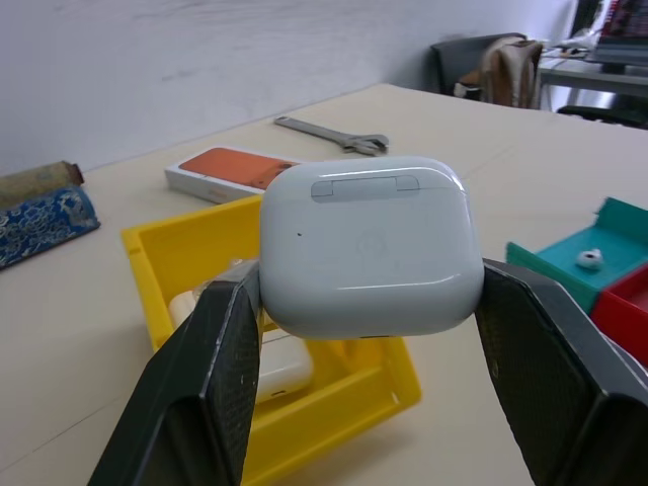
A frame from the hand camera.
The range from the camera to the case seen at 372,246 is 9 centimeters.
To fit around the case seen at 372,246, the fingers should spread 5 centimeters.
